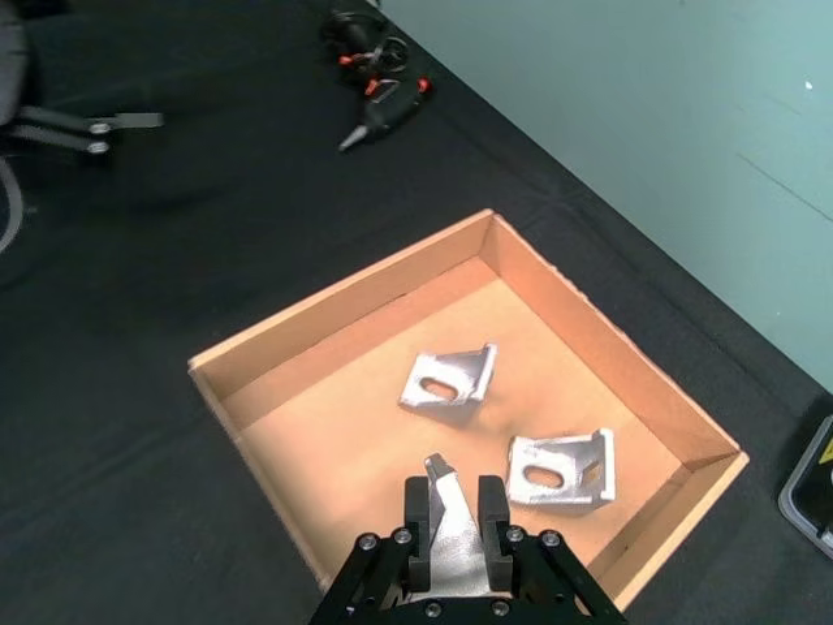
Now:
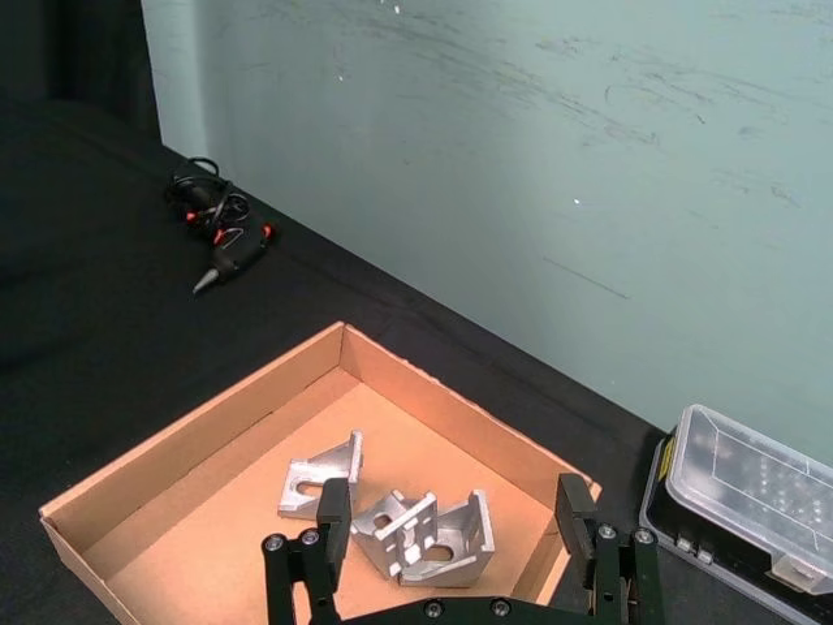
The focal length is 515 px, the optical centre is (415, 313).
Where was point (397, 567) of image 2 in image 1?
[507, 484]
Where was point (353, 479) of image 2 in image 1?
[481, 393]
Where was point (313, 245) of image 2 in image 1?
[469, 107]
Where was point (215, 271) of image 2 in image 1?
[364, 128]
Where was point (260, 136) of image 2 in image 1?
out of view
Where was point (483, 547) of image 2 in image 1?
[603, 493]
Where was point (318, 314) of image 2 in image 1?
[464, 192]
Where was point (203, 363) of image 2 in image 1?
[343, 230]
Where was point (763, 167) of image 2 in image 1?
out of view
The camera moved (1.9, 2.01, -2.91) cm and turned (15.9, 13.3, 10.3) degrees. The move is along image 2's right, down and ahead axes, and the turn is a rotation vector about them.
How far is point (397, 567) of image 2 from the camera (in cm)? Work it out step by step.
Match in image 1: (507, 484)
Lens distortion: small
Without the rotation = (507, 484) rotated by (-15.9, -13.3, -10.3) degrees = (437, 645)
Shift in y = 645 - 567 = 78 px
Pixels from centre = 645 - 313 = 332 px
Depth = (focal length * move down - pixels from centre * move ahead) / shift = (515 * 2.01 - 332 * (-2.91)) / 78 = (1035.15 - (-966.12)) / 78 = 2001.27 / 78 = 25.7 cm
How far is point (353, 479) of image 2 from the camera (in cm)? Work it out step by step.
Match in image 1: (481, 393)
Lens distortion: small
Without the rotation = (481, 393) rotated by (-15.9, -13.3, -10.3) degrees = (389, 545)
Shift in y = 545 - 479 = 66 px
Pixels from centre = 545 - 313 = 232 px
Depth = (focal length * move down - pixels from centre * move ahead) / shift = (515 * 2.01 - 232 * (-2.91)) / 66 = (1035.15 - (-675.12)) / 66 = 1710.27 / 66 = 25.9 cm
